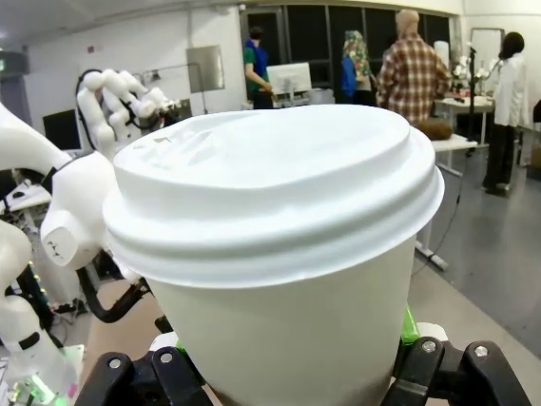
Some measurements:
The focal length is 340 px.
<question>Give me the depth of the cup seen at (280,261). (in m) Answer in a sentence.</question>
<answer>The camera's distance to the cup seen at (280,261) comes out to 0.06 meters.</answer>
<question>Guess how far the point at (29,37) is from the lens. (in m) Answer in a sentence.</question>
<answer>From the lens, the point at (29,37) is about 4.11 meters away.</answer>
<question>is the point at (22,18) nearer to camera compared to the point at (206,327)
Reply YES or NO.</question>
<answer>NO.</answer>
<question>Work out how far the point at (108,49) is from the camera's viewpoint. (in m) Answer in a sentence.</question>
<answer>Measured from the camera, the point at (108,49) is 4.76 meters away.</answer>
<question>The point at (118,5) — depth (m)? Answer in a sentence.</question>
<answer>The point at (118,5) appears at a camera distance of 4.15 meters.</answer>
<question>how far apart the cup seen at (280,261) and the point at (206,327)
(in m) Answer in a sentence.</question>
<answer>Measured in 3D, the distance from the cup seen at (280,261) to the point at (206,327) is 0.03 meters.</answer>
